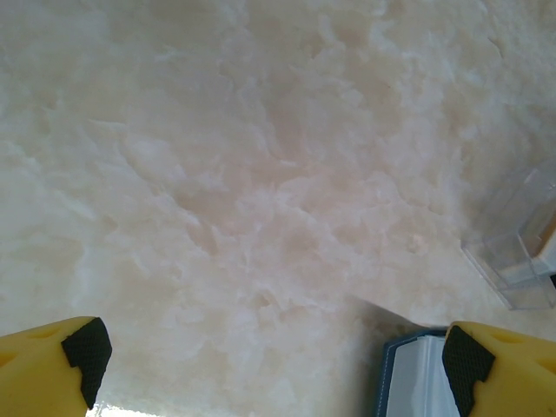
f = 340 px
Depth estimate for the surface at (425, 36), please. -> 32.2cm
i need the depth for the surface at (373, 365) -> 28.8cm
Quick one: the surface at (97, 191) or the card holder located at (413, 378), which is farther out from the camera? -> the card holder located at (413, 378)
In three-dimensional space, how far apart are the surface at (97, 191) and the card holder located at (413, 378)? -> 28.6cm
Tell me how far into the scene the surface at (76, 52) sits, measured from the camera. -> 22.3cm
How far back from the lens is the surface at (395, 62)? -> 30.9cm
